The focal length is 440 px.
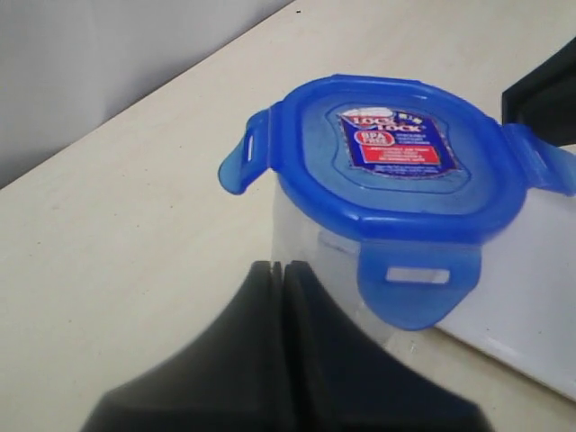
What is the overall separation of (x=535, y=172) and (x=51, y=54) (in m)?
0.34

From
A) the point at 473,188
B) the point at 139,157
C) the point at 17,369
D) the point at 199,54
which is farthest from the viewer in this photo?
the point at 199,54

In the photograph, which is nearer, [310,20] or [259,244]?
[259,244]

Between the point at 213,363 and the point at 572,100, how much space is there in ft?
0.51

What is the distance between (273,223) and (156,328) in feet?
0.38

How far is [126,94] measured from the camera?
43.0 centimetres

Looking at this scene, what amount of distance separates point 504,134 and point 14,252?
0.31m

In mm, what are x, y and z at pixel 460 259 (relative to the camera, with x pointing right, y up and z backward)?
(51, -19, -131)

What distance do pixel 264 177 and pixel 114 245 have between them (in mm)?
131

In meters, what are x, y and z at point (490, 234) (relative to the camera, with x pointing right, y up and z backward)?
(0.060, -0.011, -0.132)

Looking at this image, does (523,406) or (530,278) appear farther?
(530,278)

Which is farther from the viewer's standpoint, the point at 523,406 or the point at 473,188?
the point at 523,406

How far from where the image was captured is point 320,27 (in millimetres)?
577

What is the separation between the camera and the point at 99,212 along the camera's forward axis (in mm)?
340

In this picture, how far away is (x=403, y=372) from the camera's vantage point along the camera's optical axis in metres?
0.07

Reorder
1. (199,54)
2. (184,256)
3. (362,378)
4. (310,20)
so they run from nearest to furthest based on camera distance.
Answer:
(362,378)
(184,256)
(199,54)
(310,20)

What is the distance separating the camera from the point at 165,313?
28.9 centimetres

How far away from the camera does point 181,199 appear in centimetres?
35.6

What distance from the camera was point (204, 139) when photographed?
1.338 ft

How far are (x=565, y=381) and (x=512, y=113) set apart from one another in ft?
0.67

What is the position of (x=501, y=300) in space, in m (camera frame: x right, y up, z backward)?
(0.154, -0.074, -0.320)

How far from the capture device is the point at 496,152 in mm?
157

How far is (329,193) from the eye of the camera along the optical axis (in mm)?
135
